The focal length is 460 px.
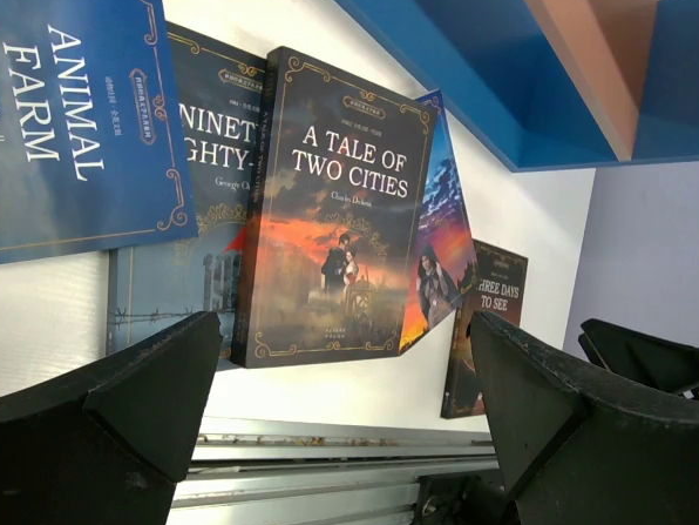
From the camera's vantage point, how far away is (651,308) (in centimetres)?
73.3

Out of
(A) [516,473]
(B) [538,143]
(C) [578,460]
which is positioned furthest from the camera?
(B) [538,143]

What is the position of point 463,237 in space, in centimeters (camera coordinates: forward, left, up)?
(47.1, -11.8, 2.5)

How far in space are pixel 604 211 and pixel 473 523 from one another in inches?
23.63

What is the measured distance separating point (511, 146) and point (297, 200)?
1.182ft

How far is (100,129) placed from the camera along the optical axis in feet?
0.768

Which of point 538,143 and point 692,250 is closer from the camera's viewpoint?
point 538,143

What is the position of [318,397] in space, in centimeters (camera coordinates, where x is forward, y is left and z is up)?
(38.3, 2.6, -11.3)

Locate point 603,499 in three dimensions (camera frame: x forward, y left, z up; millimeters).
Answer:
(69, -40, -37)

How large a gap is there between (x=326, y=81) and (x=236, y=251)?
13.0 cm

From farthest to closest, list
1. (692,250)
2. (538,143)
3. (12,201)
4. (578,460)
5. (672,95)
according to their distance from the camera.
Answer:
(692,250)
(538,143)
(672,95)
(12,201)
(578,460)

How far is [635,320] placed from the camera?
2.442 ft

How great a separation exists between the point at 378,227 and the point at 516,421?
0.834 ft

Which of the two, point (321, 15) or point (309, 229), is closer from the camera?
point (309, 229)

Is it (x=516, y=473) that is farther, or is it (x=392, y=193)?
(x=392, y=193)

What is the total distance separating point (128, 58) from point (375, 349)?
255 mm

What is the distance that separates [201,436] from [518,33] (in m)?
0.550

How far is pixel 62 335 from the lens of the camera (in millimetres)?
247

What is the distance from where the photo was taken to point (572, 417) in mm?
78

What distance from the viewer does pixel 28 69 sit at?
0.702 feet

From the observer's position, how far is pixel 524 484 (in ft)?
0.336

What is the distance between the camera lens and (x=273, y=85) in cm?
29.4

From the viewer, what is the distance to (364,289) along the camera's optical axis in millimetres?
352
